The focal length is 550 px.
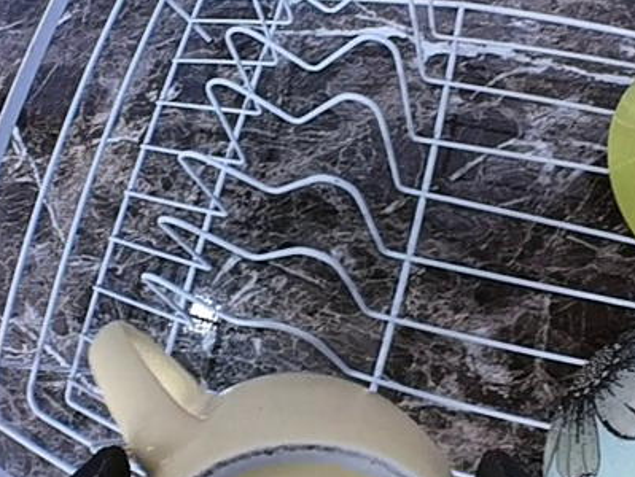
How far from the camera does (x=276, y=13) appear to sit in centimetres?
33.3

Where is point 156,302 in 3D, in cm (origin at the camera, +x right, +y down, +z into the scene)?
(-9.6, 3.9, 31.5)

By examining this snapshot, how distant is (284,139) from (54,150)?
178 millimetres

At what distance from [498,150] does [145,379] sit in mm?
223

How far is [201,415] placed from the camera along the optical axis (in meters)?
0.099

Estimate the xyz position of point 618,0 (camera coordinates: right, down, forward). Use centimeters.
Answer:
(18.0, -13.8, 26.8)

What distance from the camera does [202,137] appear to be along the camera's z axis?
0.330 meters

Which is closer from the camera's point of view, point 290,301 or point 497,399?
point 497,399

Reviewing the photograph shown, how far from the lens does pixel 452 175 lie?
0.913ft

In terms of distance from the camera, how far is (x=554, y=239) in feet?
0.841

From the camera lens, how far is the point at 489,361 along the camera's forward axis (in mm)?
254

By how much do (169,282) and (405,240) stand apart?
0.459ft

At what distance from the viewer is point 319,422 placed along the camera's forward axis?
9.1 cm

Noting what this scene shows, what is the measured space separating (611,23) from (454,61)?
10.3 centimetres

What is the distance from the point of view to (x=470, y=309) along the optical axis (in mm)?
262

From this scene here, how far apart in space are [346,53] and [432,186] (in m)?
0.099

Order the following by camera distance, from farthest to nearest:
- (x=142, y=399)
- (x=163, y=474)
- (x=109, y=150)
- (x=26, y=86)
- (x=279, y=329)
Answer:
1. (x=109, y=150)
2. (x=279, y=329)
3. (x=26, y=86)
4. (x=142, y=399)
5. (x=163, y=474)

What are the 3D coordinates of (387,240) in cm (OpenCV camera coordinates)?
(3.6, 0.1, 28.2)

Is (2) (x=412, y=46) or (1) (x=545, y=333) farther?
(2) (x=412, y=46)

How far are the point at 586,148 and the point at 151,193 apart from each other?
0.843ft

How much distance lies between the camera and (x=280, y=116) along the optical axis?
31.6 cm

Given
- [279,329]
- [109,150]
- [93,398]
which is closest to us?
[279,329]
